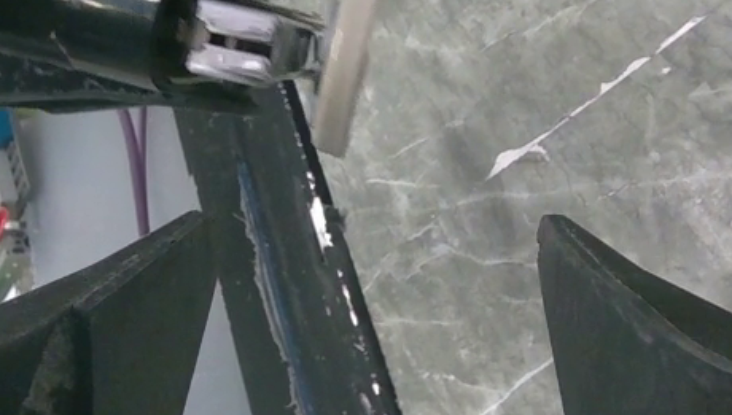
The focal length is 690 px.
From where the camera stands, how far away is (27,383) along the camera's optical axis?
7.9cm

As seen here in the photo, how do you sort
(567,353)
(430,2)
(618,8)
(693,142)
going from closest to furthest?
(567,353) < (693,142) < (618,8) < (430,2)

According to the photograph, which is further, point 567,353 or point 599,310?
point 567,353

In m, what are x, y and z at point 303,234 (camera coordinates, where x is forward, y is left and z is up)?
(0.409, 0.036, -0.015)

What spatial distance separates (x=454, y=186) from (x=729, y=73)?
0.13 metres

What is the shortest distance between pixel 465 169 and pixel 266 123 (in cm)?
17.0

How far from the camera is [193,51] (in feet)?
0.46

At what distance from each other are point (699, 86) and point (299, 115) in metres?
0.24

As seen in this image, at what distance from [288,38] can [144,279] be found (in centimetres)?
5.4

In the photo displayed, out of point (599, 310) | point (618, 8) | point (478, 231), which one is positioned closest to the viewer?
point (599, 310)

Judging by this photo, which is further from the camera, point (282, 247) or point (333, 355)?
point (282, 247)

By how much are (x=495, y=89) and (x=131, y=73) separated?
0.19 m

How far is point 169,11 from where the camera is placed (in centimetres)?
13.6

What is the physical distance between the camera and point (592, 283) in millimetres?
105

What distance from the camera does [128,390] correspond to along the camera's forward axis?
106mm

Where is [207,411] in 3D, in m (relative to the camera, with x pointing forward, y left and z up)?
(0.488, 0.106, -0.137)

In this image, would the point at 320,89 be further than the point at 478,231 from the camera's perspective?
No

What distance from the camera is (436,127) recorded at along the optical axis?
0.33 m

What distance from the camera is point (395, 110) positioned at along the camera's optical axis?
352 millimetres

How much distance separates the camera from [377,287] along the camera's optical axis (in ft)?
1.19

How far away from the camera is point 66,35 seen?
5.54 inches

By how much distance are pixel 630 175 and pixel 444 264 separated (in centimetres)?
10.3

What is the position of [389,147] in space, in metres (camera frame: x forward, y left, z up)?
(0.355, -0.012, 0.031)
